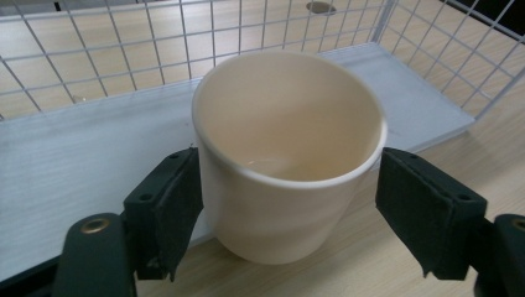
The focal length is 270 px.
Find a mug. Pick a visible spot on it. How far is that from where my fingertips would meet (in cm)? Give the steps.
Where the fingertips would meet: pixel (285, 166), depth: about 11.4 cm
Mug: pixel (290, 123), depth: about 17.5 cm
Forward = object depth - fingertip depth = 17.5 - 11.4 = 6.1 cm
Right of the fingertips: about 0.8 cm
Down from the fingertips: about -2.4 cm
Straight-line distance = sqrt(forward^2 + right^2 + down^2) = sqrt(6.1^2 + 0.8^2 + (-2.4)^2) = 6.6 cm
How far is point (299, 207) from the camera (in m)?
0.098
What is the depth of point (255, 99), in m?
0.161
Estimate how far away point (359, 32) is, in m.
0.379
